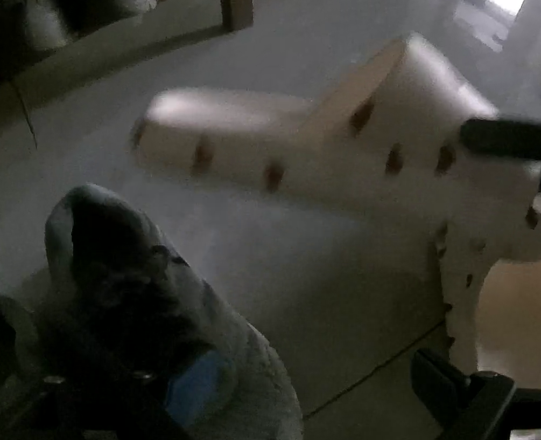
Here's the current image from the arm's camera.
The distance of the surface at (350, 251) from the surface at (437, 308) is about 3.2 inches.
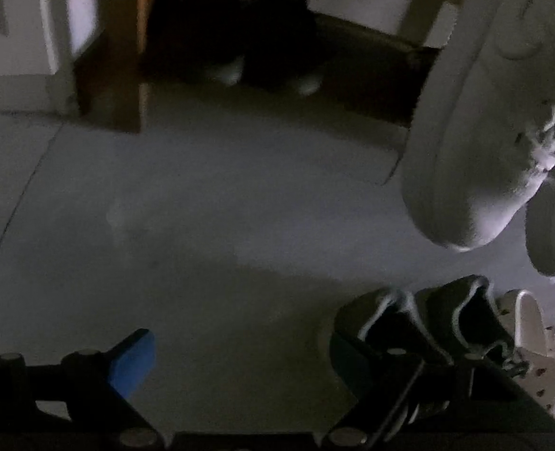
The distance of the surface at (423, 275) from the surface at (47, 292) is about 14.5 inches.
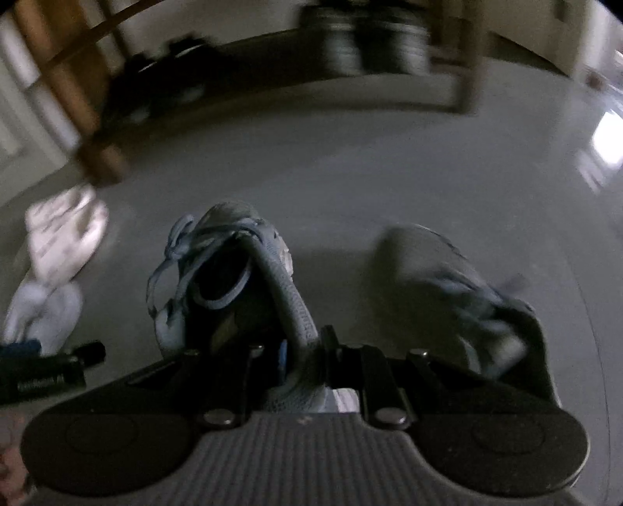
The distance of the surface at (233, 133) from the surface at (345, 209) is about 10.4 inches.
